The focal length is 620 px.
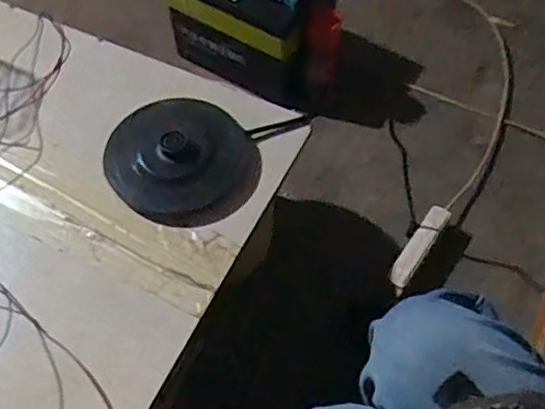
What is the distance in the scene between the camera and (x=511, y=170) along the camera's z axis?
1186mm

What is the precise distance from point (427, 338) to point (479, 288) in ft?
1.758

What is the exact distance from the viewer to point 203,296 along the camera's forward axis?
1.845 feet

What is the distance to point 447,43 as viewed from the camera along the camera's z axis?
1344mm

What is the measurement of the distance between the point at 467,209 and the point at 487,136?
14.9 cm

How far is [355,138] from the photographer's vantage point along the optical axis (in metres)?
1.133

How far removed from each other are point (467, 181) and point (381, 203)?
0.230 metres

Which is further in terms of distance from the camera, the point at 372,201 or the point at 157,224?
the point at 372,201

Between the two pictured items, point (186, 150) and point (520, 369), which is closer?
point (520, 369)

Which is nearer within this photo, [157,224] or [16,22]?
[157,224]

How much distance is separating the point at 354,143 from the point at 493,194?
0.313 metres

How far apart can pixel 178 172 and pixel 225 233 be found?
0.247 feet

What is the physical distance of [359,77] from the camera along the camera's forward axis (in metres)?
1.157

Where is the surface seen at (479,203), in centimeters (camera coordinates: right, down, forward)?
(41.1, -0.1, 122.2)

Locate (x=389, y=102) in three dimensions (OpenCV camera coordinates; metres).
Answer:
(0.226, -0.197, 1.184)

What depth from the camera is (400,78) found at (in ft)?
3.890

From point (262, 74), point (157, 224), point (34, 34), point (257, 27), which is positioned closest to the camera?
point (157, 224)

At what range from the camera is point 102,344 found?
1.777 feet

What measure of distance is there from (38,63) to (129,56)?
97 mm

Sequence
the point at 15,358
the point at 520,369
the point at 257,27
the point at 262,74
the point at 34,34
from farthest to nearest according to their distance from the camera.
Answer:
the point at 262,74 → the point at 257,27 → the point at 34,34 → the point at 15,358 → the point at 520,369

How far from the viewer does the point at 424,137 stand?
3.963 ft

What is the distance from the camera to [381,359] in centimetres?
52.2

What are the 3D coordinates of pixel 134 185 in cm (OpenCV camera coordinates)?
(-13.3, -1.9, 60.0)
